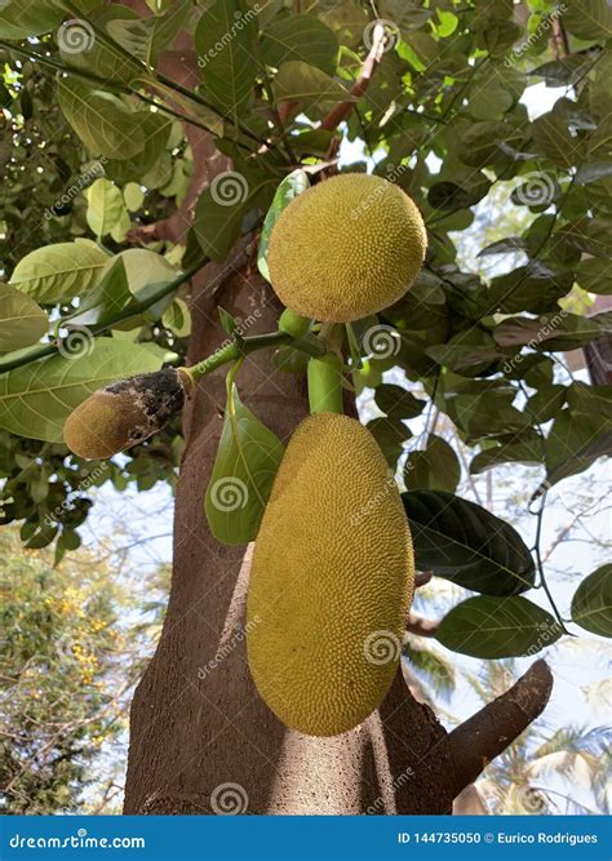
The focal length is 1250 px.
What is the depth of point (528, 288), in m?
1.56
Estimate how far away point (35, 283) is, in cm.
142.6
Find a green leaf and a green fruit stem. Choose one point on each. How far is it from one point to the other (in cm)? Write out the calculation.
Green leaf: pixel (242, 474), depth ≈ 108.8 cm
Green fruit stem: pixel (253, 346), depth ≈ 99.9 cm
Gap in the image plane ≈ 10.6 cm
Depth gap = 108.8 - 99.9 = 8.9 cm
Distance = √(gap in the image plane² + depth gap²) = √(10.6² + 8.9²) = 13.8 cm
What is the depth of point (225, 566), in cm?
132.7
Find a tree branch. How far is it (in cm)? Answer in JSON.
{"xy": [499, 724], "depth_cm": 140.3}
